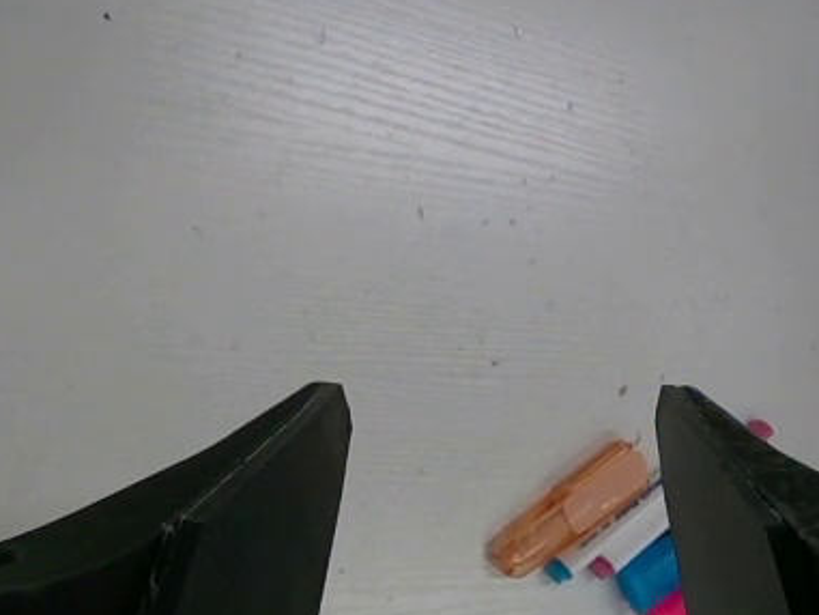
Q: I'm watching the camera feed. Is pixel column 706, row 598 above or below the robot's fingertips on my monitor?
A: below
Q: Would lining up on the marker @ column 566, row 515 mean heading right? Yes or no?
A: yes
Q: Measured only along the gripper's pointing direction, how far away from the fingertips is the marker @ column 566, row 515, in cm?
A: 9
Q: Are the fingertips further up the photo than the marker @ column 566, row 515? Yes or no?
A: yes
